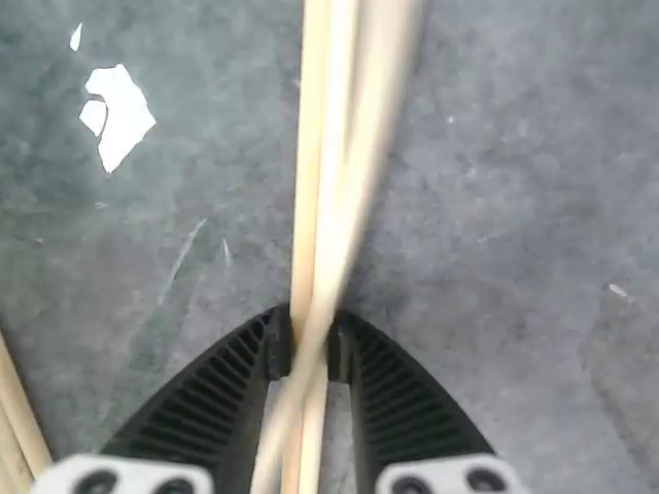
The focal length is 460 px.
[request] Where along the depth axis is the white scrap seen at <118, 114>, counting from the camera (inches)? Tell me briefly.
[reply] The white scrap seen at <118, 114> lies at roughly 3.8 inches from the camera.
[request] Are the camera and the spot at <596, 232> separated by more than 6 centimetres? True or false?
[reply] True
